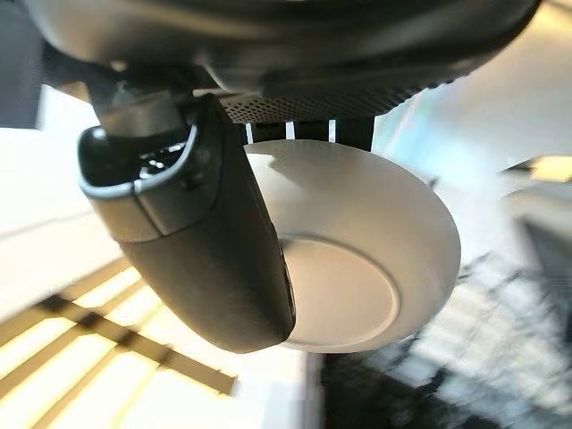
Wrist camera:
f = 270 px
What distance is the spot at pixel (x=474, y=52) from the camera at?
Seen from the camera, the spot at pixel (x=474, y=52) lies at a depth of 5.3 centimetres.
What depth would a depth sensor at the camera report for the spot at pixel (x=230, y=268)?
The photo places the spot at pixel (x=230, y=268) at a depth of 6.7 centimetres.
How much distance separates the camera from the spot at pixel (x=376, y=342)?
The camera is separated from the spot at pixel (x=376, y=342) by 16.4 centimetres.
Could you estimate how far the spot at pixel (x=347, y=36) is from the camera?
From the viewpoint of this photo, the spot at pixel (x=347, y=36) is 4.9 centimetres away.
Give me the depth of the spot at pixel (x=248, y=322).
The distance from the camera to the spot at pixel (x=248, y=322) comes out to 8.2 centimetres.
